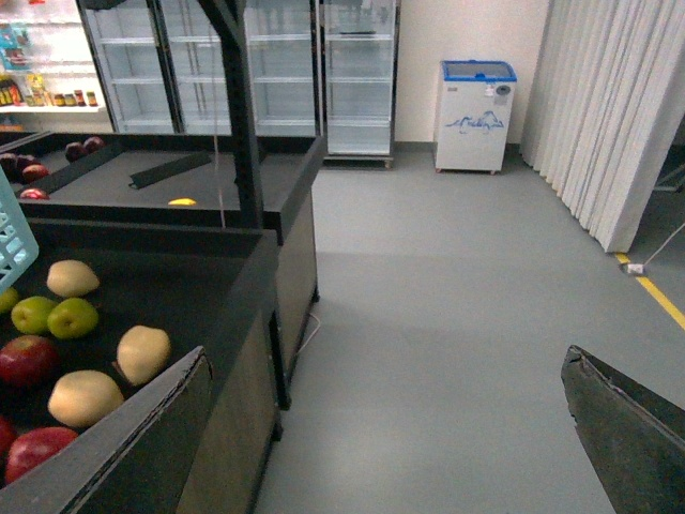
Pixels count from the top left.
Prompt: Range to the basket, in centimeters?
Response: 59.9 centimetres

